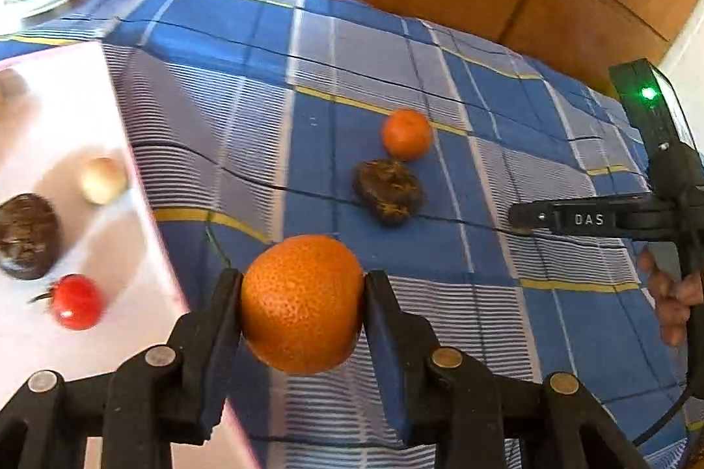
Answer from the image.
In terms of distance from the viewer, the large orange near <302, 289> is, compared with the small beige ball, closer.
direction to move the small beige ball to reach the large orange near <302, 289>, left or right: right
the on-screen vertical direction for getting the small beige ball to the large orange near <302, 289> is down
